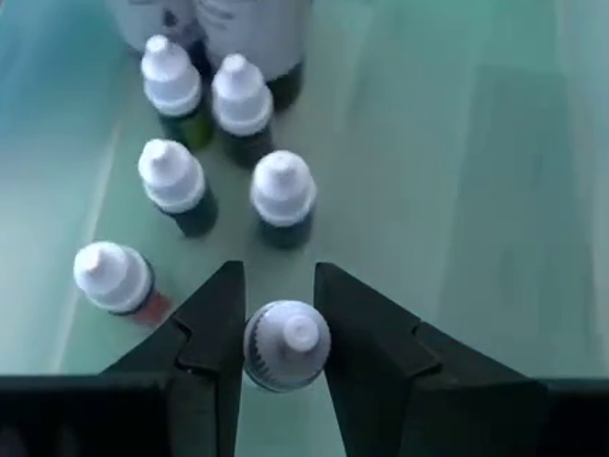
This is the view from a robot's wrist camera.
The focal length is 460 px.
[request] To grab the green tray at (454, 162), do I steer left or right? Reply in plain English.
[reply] To bring the tool in line with the green tray at (454, 162), nudge it right.
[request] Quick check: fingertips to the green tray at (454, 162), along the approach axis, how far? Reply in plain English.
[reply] The gripper's remaining advance to be level with the green tray at (454, 162) is 6.1 cm.
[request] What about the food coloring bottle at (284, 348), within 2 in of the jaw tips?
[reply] yes
